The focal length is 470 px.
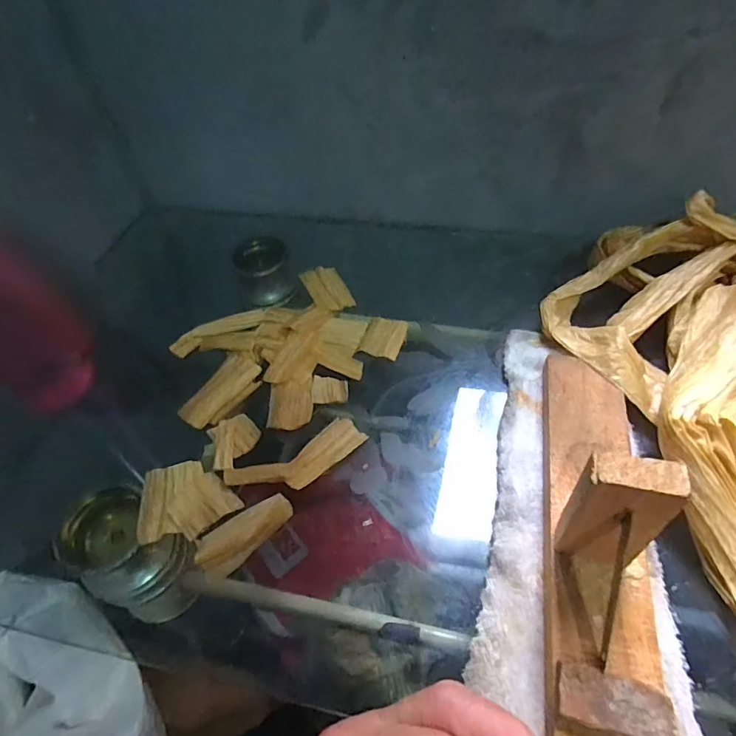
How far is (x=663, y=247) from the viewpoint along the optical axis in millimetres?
456

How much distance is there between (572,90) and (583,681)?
0.479 metres

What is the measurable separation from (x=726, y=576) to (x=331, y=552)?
0.407 meters

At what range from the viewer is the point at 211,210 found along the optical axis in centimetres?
60.9

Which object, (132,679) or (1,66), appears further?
(1,66)

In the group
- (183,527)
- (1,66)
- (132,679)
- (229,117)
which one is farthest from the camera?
(229,117)

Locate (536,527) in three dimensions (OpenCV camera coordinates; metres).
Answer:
(0.120, 0.113, 0.335)

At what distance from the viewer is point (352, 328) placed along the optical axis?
468 mm

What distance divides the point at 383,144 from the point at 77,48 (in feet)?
1.118

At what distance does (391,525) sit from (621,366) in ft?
1.106

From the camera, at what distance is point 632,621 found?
0.912ft

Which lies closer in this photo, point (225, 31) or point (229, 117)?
point (225, 31)

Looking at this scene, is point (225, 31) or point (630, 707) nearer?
point (630, 707)

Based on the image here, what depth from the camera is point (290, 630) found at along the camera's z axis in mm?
518

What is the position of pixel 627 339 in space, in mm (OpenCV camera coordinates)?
(216, -24, 390)

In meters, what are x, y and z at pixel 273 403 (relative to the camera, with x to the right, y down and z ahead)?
(-0.084, 0.031, 0.418)

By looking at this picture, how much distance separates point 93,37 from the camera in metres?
0.492

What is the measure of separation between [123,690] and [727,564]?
0.460 metres

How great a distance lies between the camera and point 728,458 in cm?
30.8

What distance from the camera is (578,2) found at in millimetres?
398

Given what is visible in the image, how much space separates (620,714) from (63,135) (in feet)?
2.246

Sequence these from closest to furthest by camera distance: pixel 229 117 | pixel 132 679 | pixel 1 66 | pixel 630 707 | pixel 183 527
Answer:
pixel 630 707, pixel 183 527, pixel 132 679, pixel 1 66, pixel 229 117

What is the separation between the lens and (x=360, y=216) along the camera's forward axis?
0.584 m
